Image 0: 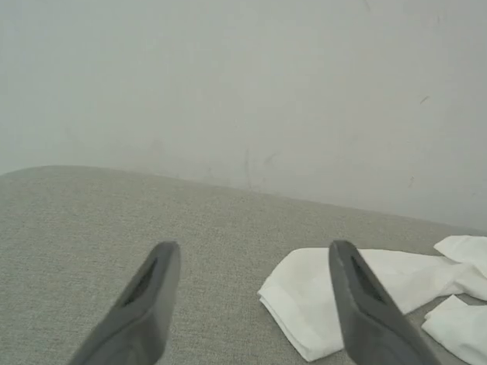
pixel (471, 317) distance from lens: 0.257 metres.
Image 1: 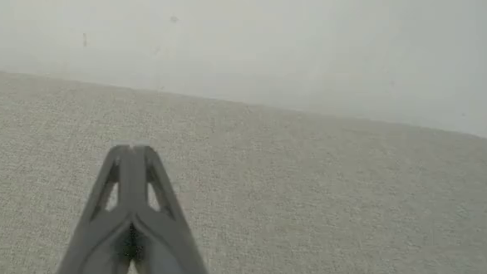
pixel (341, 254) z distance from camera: 0.320 metres.
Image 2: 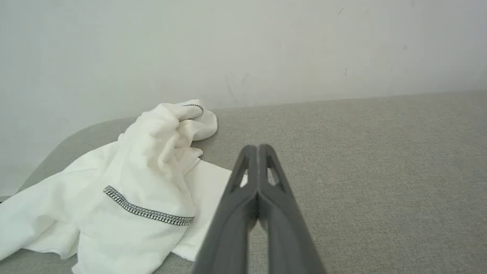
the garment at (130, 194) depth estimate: 0.246 metres.
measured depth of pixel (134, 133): 0.291 metres.
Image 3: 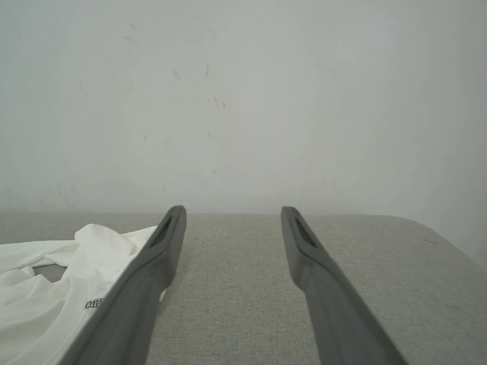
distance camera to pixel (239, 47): 0.492 metres.
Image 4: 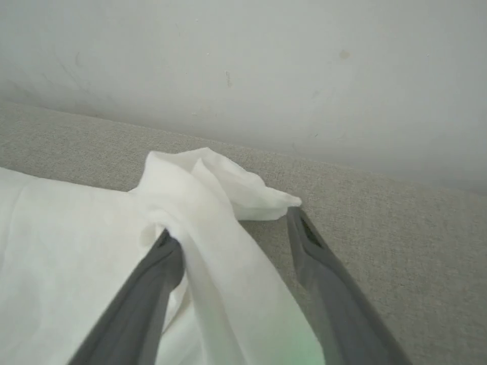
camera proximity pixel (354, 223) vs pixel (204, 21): Pixel (354, 223).
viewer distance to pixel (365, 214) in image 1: 0.365 metres.
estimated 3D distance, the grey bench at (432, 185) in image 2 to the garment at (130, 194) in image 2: 0.299 metres.
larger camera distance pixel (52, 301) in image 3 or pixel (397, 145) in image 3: Pixel (397, 145) in image 3.
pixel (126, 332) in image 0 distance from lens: 0.075 metres.
